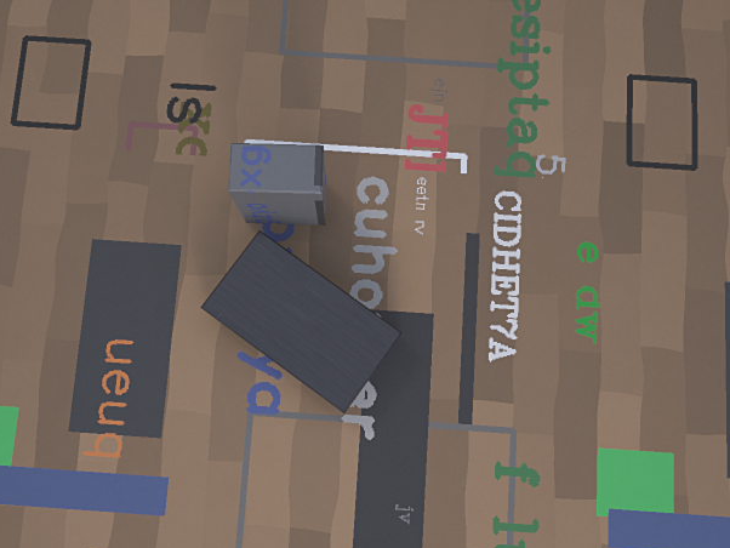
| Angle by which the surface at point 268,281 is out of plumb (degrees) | 90 |
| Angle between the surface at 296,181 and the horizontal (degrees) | 0 |
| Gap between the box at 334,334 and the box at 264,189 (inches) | 0.3 |
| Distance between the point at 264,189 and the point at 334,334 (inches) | 2.9 |
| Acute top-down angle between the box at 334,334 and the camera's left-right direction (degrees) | 36 |
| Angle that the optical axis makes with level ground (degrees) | 80 |
